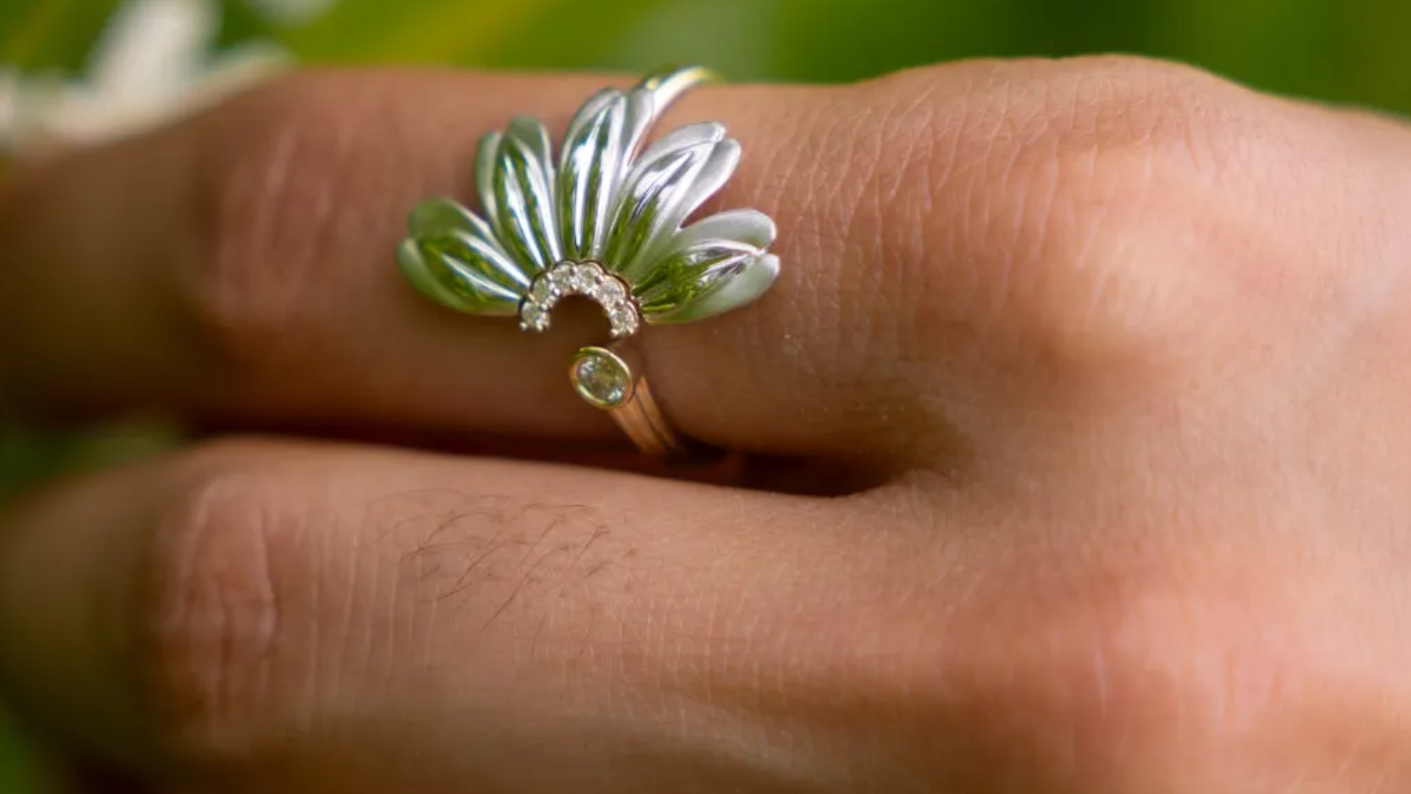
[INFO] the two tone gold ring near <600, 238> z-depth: 0.23 m
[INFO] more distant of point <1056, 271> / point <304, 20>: point <304, 20>
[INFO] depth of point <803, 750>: 0.22 m
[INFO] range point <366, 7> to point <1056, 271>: 0.08 m
